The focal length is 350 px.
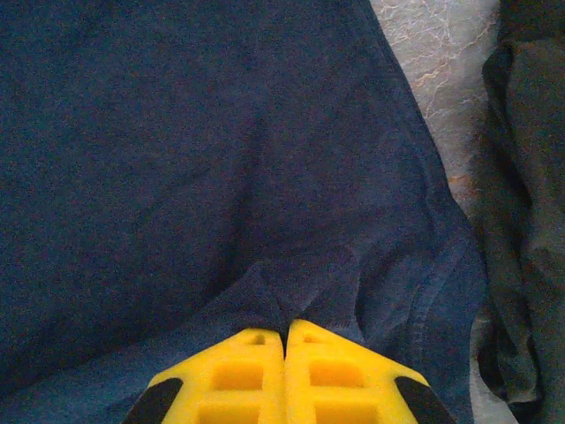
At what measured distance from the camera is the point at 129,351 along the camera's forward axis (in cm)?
14.7

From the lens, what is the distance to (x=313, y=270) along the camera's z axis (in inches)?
5.52

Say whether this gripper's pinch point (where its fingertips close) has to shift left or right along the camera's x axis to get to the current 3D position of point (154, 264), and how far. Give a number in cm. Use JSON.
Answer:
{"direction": "left", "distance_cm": 5.8}

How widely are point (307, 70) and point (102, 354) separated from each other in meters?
0.155

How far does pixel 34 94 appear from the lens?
146 mm

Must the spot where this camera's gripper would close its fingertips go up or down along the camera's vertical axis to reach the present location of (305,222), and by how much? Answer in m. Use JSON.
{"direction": "up", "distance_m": 0.029}

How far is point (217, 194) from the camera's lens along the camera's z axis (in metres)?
0.151

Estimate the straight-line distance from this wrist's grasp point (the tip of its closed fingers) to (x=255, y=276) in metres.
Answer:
0.045

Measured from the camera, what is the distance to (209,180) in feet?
0.496

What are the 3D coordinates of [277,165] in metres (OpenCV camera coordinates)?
(-0.004, -0.020, 0.155)

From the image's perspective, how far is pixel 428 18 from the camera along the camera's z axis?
157mm

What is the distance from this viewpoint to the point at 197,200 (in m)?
0.151

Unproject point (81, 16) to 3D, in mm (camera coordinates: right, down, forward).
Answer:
(-87, -82, 145)

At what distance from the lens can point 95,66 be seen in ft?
0.482

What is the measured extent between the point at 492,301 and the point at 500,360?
0.089 feet

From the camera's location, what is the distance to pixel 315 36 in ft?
0.503

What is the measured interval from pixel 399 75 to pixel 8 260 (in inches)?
7.46

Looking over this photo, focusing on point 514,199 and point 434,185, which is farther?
point 434,185

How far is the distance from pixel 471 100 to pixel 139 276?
0.172 metres

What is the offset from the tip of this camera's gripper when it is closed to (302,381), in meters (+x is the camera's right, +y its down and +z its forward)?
(0.003, -0.004, -0.031)

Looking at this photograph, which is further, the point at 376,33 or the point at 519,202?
the point at 376,33

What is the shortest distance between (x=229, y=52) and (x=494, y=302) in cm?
15.8

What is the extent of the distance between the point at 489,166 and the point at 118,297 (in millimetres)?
169

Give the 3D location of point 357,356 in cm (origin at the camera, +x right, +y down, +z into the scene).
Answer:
(1.5, 3.0, 7.1)
